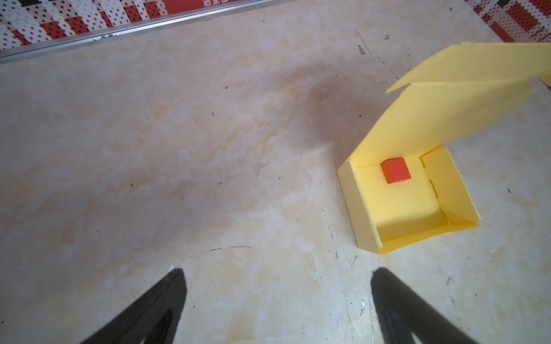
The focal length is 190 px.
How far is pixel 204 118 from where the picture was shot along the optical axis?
0.891 feet

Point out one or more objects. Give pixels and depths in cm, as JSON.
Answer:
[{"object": "box", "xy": [364, 208], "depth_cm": 22.6}]

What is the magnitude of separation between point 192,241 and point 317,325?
0.540ft

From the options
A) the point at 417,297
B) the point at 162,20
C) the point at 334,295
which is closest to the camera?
the point at 417,297

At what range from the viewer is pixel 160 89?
0.900 feet

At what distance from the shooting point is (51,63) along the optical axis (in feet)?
0.856

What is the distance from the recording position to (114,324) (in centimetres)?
6.1

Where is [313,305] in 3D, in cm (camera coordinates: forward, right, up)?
(22.1, 3.9, -14.5)

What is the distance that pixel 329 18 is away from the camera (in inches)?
14.96

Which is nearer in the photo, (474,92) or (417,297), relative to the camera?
(417,297)

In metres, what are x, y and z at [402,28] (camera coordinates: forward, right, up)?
(0.408, 0.259, 0.278)

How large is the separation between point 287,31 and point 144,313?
40.2cm

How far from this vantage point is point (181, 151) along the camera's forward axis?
252 millimetres

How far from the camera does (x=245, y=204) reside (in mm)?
244

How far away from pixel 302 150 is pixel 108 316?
27.2 cm

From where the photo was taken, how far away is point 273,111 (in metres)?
0.293

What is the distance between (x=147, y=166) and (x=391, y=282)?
26.7 centimetres

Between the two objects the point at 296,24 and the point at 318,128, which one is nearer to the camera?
the point at 318,128
